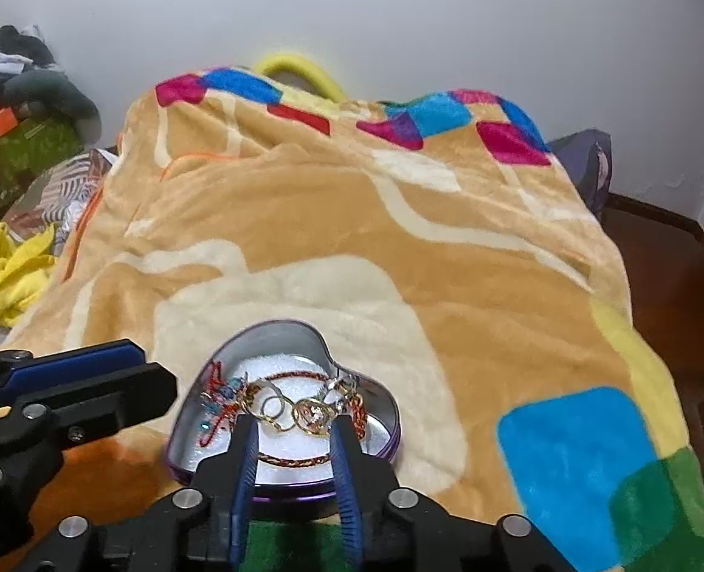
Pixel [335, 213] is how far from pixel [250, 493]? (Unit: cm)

22.3 centimetres.

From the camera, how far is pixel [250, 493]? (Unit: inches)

3.3 inches.

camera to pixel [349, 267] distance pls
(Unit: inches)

9.9 inches.

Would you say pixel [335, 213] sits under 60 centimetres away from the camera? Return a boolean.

True

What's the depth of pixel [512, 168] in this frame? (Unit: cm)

53.1 centimetres.

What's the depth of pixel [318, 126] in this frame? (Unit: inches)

22.3 inches.

